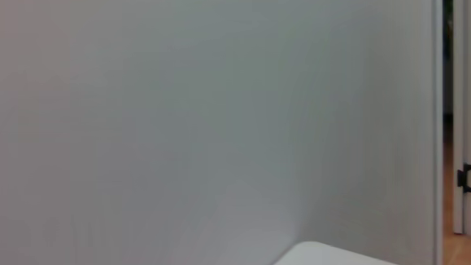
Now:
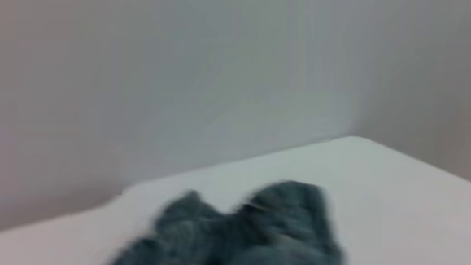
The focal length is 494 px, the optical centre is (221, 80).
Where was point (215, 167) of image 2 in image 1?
out of view
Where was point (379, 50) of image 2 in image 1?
[308, 164]
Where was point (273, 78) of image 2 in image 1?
[221, 246]
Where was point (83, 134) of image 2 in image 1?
out of view
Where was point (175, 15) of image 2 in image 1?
[112, 253]
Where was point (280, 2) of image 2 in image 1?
[208, 181]
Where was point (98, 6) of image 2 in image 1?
out of view
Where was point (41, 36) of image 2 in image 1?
out of view
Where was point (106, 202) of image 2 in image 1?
out of view
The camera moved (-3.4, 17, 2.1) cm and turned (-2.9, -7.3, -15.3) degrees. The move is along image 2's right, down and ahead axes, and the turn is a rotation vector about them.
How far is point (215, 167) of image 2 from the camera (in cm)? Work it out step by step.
In image 1: out of view, so can't triangulate
Depth ~ 56.5 cm
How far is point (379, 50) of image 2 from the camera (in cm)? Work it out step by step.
In image 1: (308, 164)
Lens distortion: small
Corrected for the turn = (308, 164) rotated by (2.9, 7.3, 15.3) degrees = (350, 169)
Disparity in y = 169 - 50 = 119 px
Pixels from centre = 169 - 80 = 89 px
Depth = (focal length * move down - pixels from centre * move ahead) / disparity = (494 * 17 - 89 * 2.1) / 119 = (8398 - 186.9) / 119 = 8211.1 / 119 = 69.0 cm
